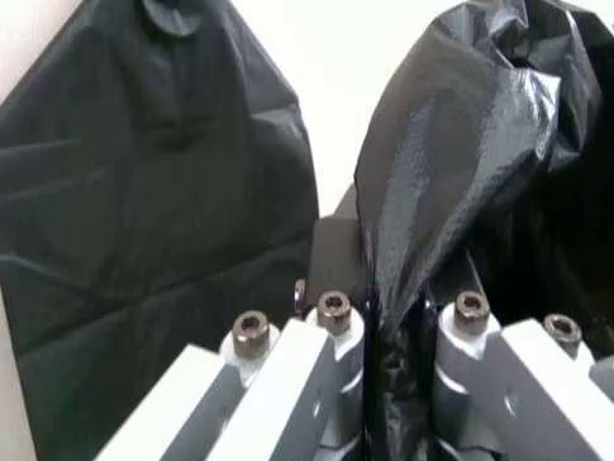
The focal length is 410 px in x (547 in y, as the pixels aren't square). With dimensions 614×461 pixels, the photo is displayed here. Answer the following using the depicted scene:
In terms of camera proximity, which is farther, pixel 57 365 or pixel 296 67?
pixel 296 67

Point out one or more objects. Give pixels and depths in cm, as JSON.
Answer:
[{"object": "garbage bag", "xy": [471, 157], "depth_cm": 9.7}]

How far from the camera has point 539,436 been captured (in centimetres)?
6.6

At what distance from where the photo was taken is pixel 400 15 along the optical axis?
0.584m

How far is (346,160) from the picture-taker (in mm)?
560

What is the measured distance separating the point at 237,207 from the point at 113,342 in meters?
0.150

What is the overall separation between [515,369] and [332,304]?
0.039m

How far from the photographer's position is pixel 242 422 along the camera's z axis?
0.067m

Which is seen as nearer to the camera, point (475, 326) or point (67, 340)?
point (475, 326)

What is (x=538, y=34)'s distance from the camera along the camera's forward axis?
5.34 inches

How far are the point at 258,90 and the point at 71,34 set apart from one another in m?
0.173

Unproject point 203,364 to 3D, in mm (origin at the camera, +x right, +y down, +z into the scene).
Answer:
(-19, 19, 79)

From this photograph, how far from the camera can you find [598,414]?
5.9cm

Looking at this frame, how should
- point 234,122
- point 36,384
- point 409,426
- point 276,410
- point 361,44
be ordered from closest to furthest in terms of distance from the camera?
point 276,410
point 409,426
point 36,384
point 234,122
point 361,44

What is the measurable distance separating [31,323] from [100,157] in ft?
0.372

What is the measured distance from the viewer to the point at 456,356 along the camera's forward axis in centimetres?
8.4

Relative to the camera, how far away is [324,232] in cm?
11.6

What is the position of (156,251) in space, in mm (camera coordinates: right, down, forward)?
(-142, 15, 404)
